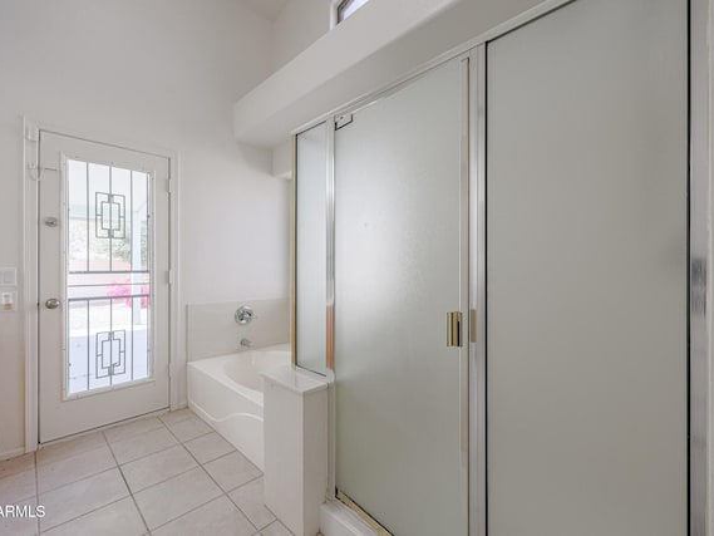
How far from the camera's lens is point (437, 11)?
1.25 meters

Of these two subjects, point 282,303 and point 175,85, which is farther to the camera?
point 282,303

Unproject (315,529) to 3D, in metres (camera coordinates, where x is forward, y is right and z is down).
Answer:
(1.53, -0.19, 1.18)

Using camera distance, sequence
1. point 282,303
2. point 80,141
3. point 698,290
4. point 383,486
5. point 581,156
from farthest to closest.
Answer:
point 282,303 → point 80,141 → point 383,486 → point 581,156 → point 698,290

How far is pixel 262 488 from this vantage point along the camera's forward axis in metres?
1.86

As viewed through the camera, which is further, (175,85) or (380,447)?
(175,85)

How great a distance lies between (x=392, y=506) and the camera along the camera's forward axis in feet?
4.43

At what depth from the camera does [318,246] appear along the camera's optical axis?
169 cm

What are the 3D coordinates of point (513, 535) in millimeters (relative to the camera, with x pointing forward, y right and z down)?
(1019, 472, 804)

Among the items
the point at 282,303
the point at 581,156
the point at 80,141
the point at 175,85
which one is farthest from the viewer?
the point at 282,303

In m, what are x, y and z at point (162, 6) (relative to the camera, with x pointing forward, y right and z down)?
(2.71, -1.56, -2.09)

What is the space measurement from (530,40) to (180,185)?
8.74 ft

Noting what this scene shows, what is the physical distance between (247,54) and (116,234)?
2.05 m

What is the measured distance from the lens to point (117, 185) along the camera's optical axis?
99.4 inches

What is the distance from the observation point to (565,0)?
36.9 inches

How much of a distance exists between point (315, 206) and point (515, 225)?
3.24ft

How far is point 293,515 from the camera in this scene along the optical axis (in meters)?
1.55

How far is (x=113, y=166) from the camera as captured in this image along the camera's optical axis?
2493 millimetres

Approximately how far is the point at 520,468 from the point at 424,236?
79cm

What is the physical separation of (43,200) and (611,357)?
3.10 m

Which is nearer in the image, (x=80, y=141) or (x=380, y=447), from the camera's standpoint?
(x=380, y=447)

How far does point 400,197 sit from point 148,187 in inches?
90.1

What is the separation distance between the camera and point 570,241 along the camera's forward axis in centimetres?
92
